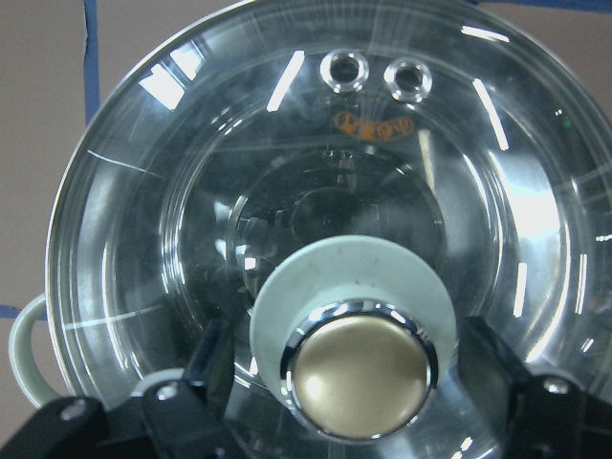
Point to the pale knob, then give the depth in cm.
<361, 369>, 12.0 centimetres
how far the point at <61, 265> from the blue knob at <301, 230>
I can't find the blue knob in this picture.
